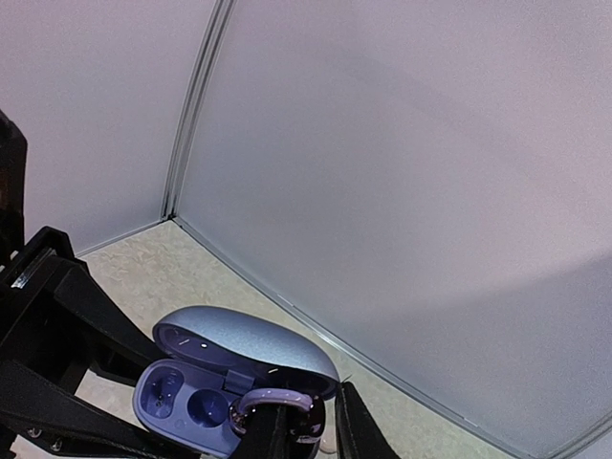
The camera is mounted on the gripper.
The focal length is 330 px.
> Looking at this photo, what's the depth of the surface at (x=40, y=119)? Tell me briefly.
386 millimetres or so.
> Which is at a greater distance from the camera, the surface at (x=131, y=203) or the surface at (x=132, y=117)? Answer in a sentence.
I'd go with the surface at (x=131, y=203).
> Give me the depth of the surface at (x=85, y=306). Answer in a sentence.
It's about 102 millimetres away.
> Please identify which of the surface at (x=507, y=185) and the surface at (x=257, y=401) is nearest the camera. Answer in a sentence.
Pretty sure it's the surface at (x=257, y=401).
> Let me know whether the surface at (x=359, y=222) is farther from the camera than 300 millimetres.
Yes
